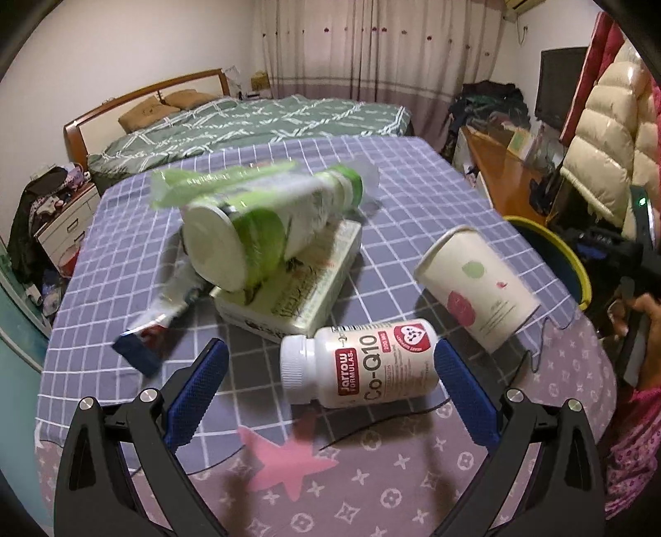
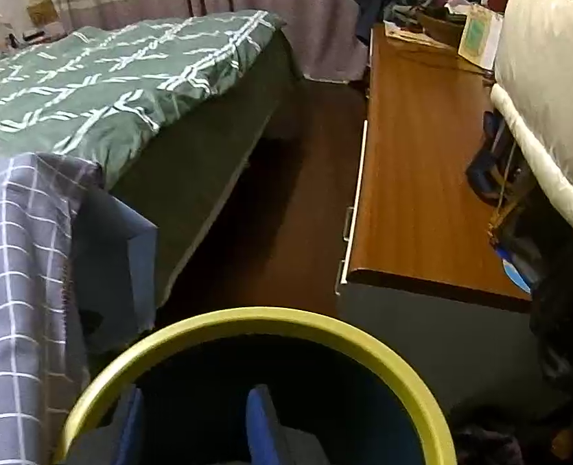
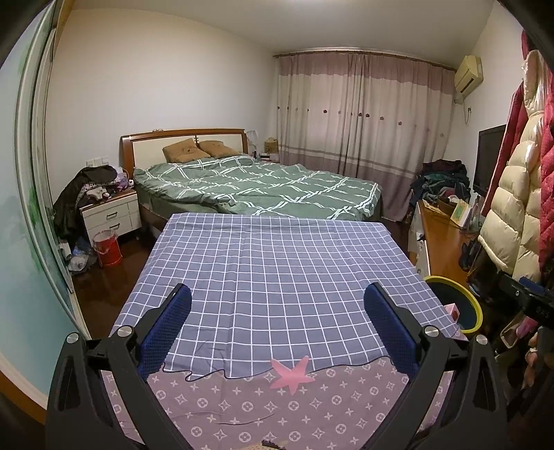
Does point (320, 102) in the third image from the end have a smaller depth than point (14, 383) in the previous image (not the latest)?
no
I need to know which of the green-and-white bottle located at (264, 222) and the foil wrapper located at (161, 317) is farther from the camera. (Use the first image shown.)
the foil wrapper
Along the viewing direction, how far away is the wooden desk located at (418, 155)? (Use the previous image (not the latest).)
75.2 centimeters
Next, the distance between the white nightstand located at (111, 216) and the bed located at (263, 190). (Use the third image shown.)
142.3 centimeters
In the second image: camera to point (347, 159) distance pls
200.7 centimeters
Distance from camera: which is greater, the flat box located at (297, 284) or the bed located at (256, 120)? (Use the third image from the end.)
the bed
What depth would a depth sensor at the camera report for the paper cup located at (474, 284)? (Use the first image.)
15.3 centimeters
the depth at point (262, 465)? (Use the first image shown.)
11.5 centimeters
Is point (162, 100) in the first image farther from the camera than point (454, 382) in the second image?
yes
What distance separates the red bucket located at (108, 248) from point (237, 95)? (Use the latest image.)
275.5 centimeters
